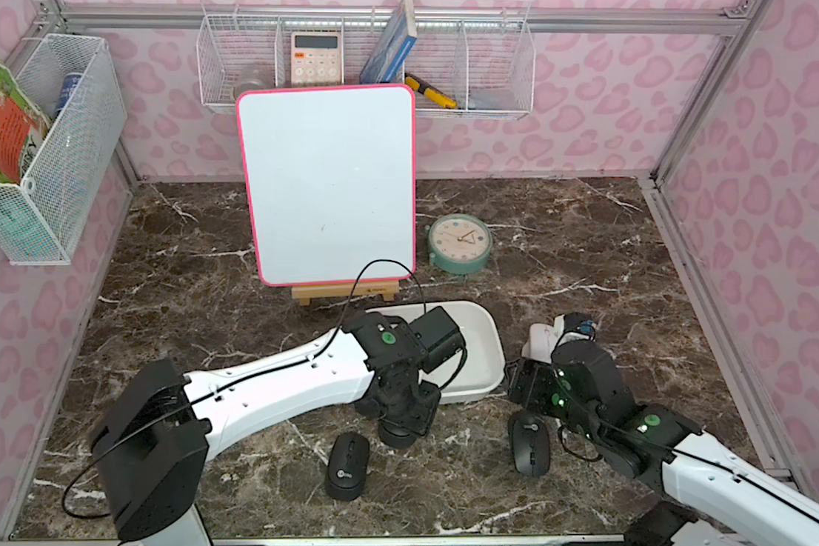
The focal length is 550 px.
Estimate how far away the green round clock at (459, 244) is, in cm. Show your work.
Edge pixels: (459, 213), (459, 274)
Physical size ≈ 12.5 cm
Apparent size = 274 - 213 = 61 px
Depth = focal length × physical size / apparent size = 550 × 12.5 / 61 = 112.7 cm
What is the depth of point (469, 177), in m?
1.246
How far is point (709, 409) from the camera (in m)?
0.897
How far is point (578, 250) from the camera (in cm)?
110.6
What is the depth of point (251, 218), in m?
0.936
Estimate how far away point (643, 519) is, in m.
0.689
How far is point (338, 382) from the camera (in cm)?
52.9
